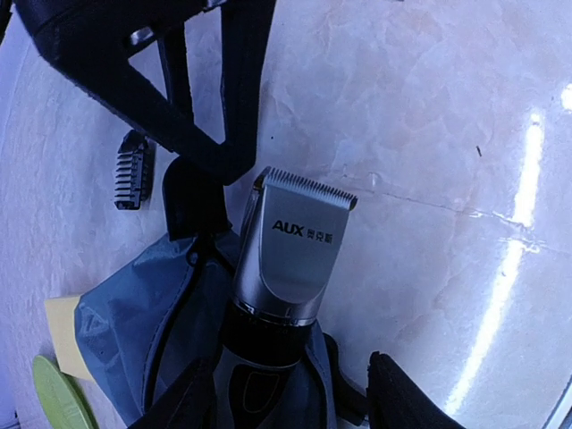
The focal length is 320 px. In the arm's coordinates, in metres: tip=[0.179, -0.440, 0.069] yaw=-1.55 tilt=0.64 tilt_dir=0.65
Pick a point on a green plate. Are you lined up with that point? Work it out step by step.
Green plate: pixel (63, 404)
Where the gripper would land, going straight down: (338, 322)
Error right in the image ≈ -0.333 m
Error up in the image ≈ -0.167 m
Image right, in the arm's axes = (cos(yaw), sin(yaw)) = (cos(-1.55), sin(-1.55)) = (0.021, -1.000)
Image up, in the arm's axes = (-sin(yaw), cos(yaw)) = (1.000, 0.021)
Move = error right × image right + error up × image up = -0.333 × (0.021, -1.000) + (-0.167) × (1.000, 0.021) = (-0.174, 0.329) m
New position = tip + move = (0.179, -0.440) + (-0.174, 0.329) = (0.005, -0.111) m
Distance to move = √((-0.174)² + 0.329²) = 0.372 m
Lined up (within 0.02 m)? 0.372 ≥ 0.02, so no
